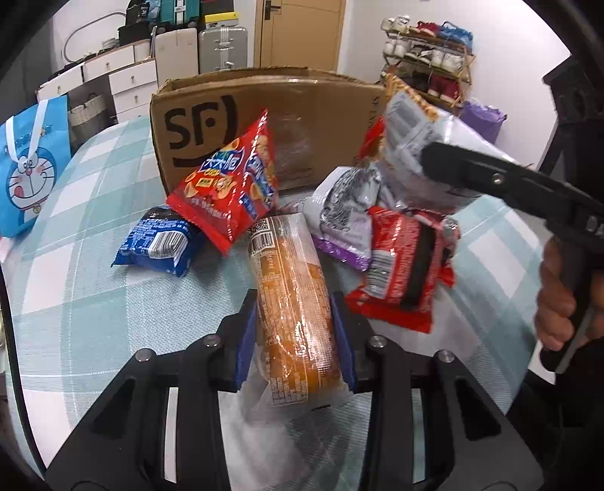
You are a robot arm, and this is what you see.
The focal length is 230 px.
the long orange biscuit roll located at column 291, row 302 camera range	11.4 centimeters
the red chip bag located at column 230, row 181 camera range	15.9 centimeters
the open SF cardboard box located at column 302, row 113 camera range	20.2 centimeters
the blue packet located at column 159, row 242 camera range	17.0 centimeters
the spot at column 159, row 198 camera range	25.9 centimeters
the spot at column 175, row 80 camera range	25.9 centimeters
